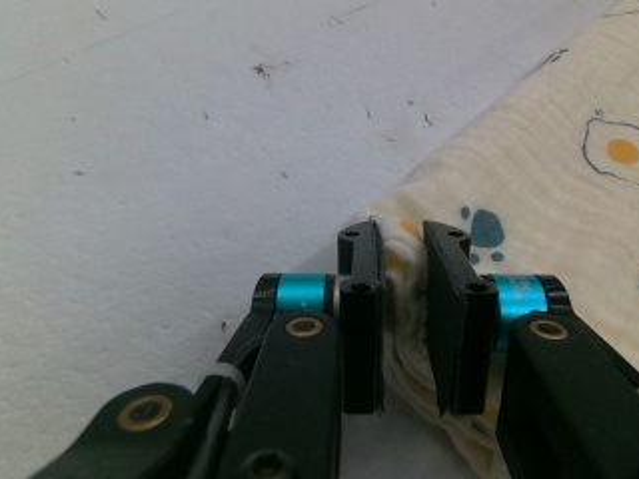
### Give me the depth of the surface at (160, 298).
0.11m or so.

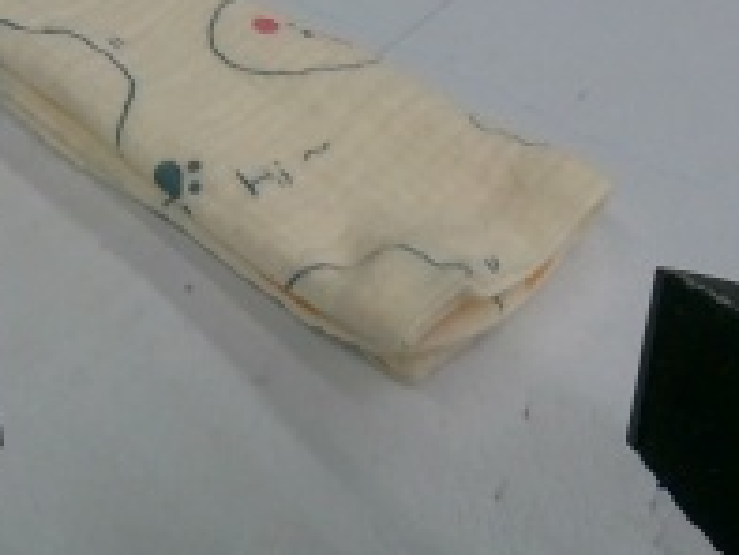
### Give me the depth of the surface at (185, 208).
0.19m or so.

